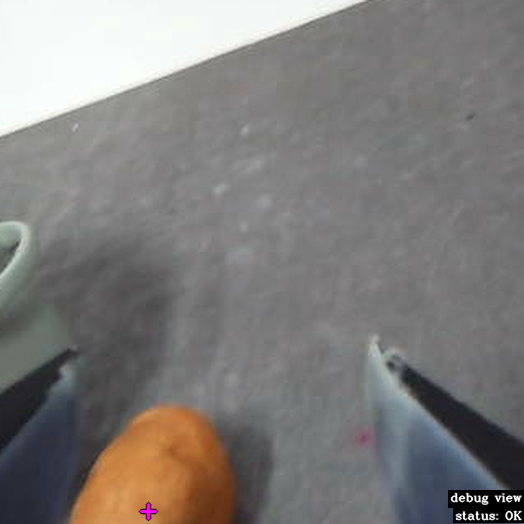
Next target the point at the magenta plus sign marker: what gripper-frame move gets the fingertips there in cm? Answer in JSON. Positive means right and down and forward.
{"right_cm": -3.3, "down_cm": 13.1, "forward_cm": 10.7}

